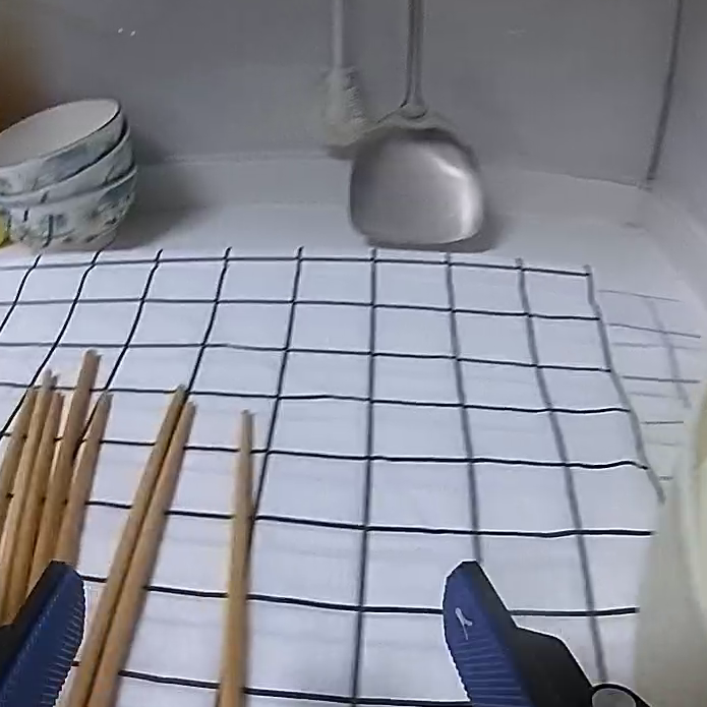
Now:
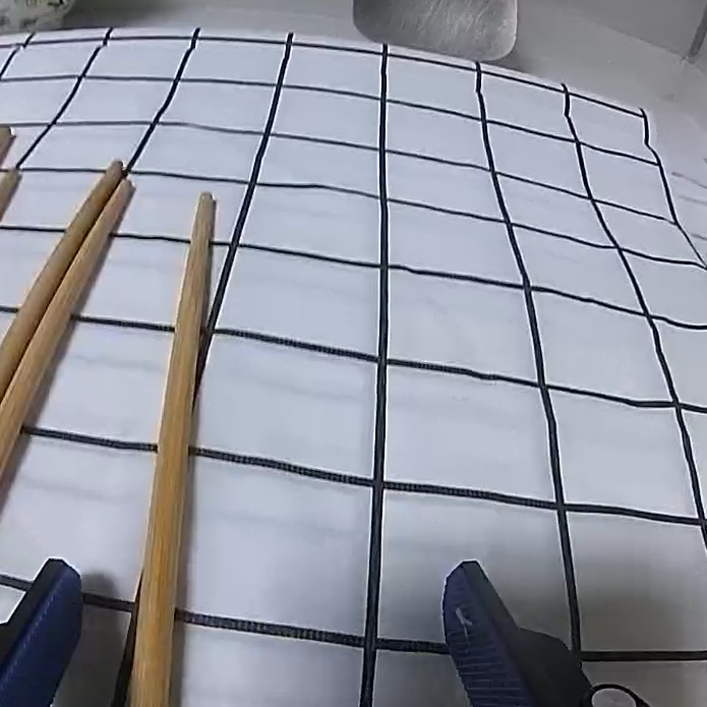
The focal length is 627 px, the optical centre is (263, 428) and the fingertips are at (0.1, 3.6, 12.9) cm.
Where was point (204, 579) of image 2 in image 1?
[259, 667]
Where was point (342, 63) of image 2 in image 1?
[341, 274]
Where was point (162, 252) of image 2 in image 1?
[219, 459]
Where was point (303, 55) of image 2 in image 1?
[311, 269]
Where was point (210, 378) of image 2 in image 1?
[256, 549]
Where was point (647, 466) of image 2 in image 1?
[553, 580]
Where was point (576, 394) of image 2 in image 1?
[502, 535]
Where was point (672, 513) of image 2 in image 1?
[567, 610]
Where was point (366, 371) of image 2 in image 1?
[356, 537]
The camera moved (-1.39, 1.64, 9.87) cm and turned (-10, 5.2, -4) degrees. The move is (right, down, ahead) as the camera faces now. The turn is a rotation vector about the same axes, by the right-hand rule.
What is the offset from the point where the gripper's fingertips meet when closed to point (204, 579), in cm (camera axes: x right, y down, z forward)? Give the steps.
Match in image 1: (259, 667)
Lens distortion: too large to triangulate
Depth by eye ≈ 12.7 cm
Right of the camera = (x - centre x) × depth / focal length = (204 - 263) × 12.7 / 627 = -1.2 cm
Down from the camera = (y - centre y) × depth / focal length = (579 - 428) × 12.7 / 627 = 3.1 cm
From the fingertips = (right, down, depth) - fingertips = (-1.2, 3.1, 12.7) - (0.1, 3.6, 12.9) = (-1.3, -0.5, -0.2) cm
Would closing now pinch that exact spot? yes
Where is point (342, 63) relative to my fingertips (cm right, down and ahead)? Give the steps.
Match in image 1: (341, 274)
Lens distortion: too large to triangulate
Depth by eye ≈ 26.2 cm
Right of the camera ≈ 3.8 cm
Down from the camera ≈ -17.5 cm
From the fingertips = (right, down, depth) - fingertips = (3.8, -17.5, 26.2) - (0.1, 3.6, 12.9) = (3.7, -21.1, 13.3) cm
Would closing now pinch that exact spot? no
